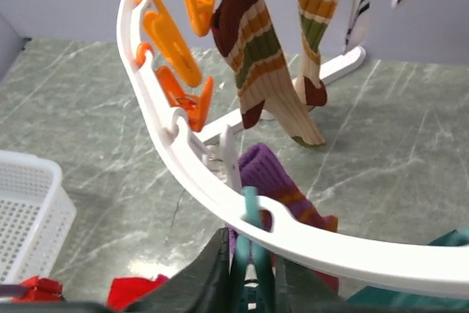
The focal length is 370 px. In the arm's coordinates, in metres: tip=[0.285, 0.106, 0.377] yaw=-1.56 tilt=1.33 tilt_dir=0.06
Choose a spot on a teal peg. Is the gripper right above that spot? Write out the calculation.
Teal peg: pixel (252, 298)
Going straight down, the gripper lands at: (254, 238)
Offset right in the image ≈ 0.004 m
Offset up in the image ≈ -0.026 m
Image right, in the arm's axes = (cos(yaw), sin(yaw)) = (cos(-1.56), sin(-1.56)) = (0.011, -1.000)
Image up, in the arm's axes = (-sin(yaw), cos(yaw)) = (1.000, 0.011)
Move = offset right · image right + offset up · image up = 0.004 · (0.011, -1.000) + (-0.026) · (1.000, 0.011) = (-0.026, -0.004) m
Goal = tip + move = (0.285, 0.106) + (-0.026, -0.004) = (0.259, 0.102) m
Distance to move = √((-0.026)² + (-0.004)²) = 0.026 m
Lined up (within 0.02 m)? 0.026 ≥ 0.02, so no
